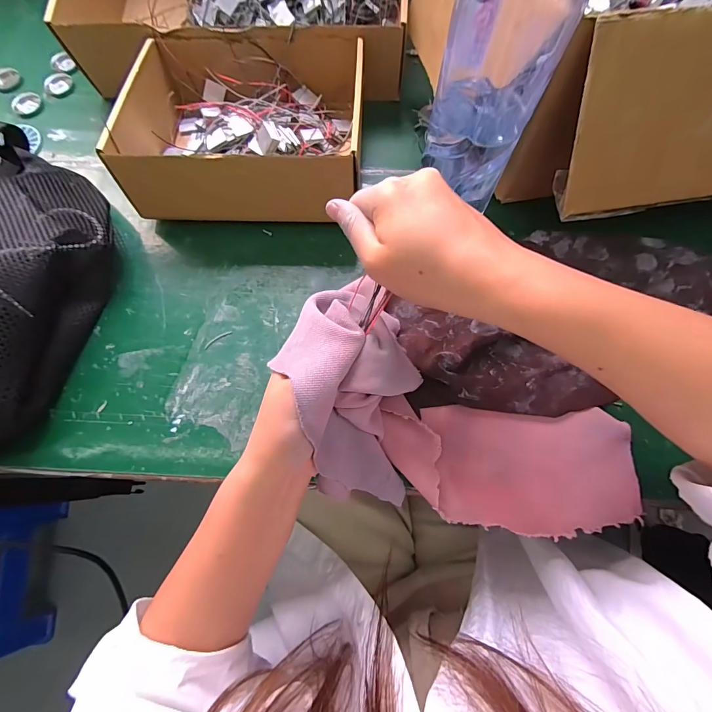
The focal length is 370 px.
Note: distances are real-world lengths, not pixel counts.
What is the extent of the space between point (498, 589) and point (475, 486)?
0.116 meters

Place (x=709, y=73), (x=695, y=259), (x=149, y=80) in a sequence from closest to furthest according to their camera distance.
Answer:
(x=709, y=73)
(x=695, y=259)
(x=149, y=80)

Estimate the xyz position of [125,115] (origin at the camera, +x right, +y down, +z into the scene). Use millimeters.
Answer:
(-199, -208, 320)

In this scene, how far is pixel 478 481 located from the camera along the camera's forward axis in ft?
0.936

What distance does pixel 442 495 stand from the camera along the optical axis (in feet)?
0.920

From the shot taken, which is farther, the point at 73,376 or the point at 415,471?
the point at 73,376

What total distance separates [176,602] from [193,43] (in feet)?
1.598

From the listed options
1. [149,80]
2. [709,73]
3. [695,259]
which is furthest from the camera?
[149,80]

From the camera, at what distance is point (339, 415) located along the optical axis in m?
0.253

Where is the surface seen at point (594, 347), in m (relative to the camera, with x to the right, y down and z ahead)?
(0.119, -0.004, 0.186)

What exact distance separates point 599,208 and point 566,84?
8.6 centimetres

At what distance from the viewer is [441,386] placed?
0.964ft

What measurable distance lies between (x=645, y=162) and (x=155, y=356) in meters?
0.406

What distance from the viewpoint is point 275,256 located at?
13.66 inches

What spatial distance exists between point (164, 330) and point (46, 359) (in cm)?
9.0

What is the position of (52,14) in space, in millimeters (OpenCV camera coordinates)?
(-294, -330, 358)

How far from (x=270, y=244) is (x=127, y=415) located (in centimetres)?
19.5

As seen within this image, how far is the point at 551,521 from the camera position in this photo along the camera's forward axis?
0.274m

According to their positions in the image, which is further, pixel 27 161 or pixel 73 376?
pixel 27 161

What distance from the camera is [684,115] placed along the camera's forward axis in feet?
0.816

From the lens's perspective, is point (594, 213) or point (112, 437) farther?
point (112, 437)

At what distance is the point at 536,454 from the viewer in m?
0.285

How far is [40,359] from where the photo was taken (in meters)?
0.297
